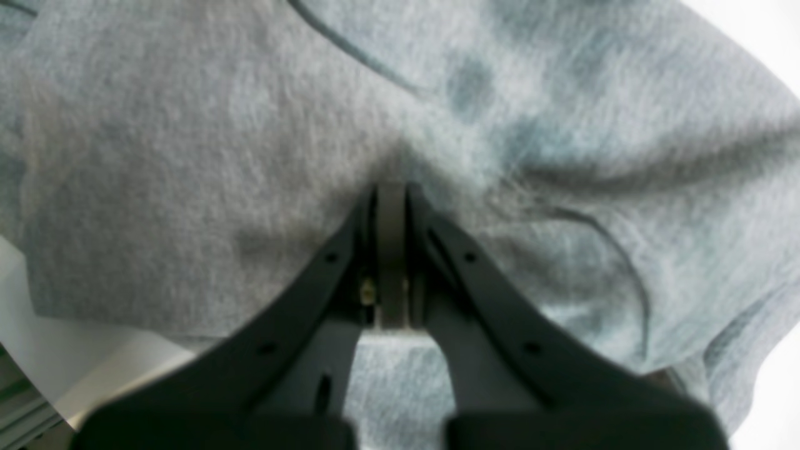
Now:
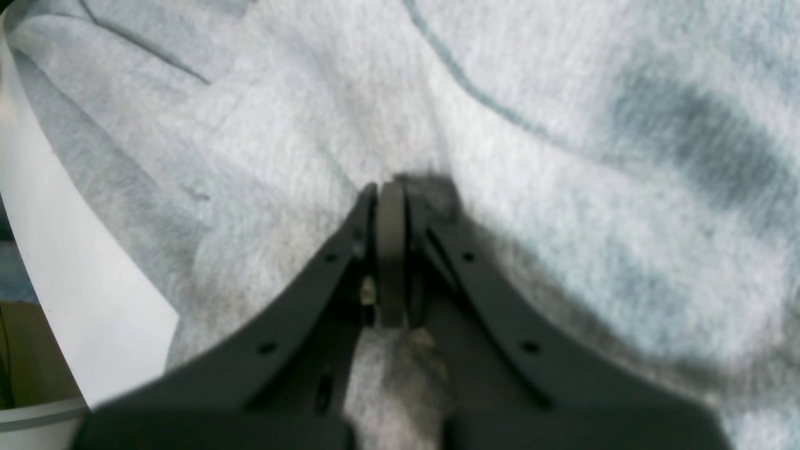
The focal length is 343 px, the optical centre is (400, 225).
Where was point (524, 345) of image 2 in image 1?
on the gripper
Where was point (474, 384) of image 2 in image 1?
on the gripper
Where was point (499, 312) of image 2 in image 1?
on the gripper
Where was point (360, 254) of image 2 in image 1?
on the gripper
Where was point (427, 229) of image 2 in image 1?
on the gripper
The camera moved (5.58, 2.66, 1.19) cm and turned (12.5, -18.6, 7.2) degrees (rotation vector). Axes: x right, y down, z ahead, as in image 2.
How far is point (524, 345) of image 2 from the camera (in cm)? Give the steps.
Match in image 1: it moves with the camera, so can't triangulate
Depth by eye: about 5.9 cm
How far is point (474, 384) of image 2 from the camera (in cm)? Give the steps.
Match in image 1: it moves with the camera, so can't triangulate
Depth by eye: about 7.3 cm
